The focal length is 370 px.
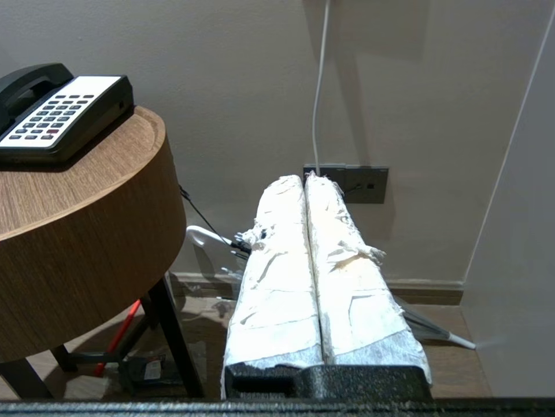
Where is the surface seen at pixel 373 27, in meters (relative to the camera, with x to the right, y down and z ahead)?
(0.156, -0.296, 0.612)

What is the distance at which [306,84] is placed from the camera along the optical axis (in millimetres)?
677

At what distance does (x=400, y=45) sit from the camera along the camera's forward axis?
624mm

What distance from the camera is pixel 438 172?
762mm

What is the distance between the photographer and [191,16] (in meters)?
0.62

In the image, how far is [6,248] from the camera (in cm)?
33.0

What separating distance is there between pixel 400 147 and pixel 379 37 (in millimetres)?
215

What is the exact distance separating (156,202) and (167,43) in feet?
1.13

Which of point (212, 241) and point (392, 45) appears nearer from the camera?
point (392, 45)

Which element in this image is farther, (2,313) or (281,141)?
(281,141)

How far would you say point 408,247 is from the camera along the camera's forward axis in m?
0.90

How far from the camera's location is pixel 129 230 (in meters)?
0.42

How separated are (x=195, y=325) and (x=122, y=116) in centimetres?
59.4

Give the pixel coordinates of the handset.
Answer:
(10, 98)

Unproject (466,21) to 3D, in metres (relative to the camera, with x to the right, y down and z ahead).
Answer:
(0.302, -0.299, 0.594)

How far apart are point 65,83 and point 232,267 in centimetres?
57.8

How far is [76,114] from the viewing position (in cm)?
47.9
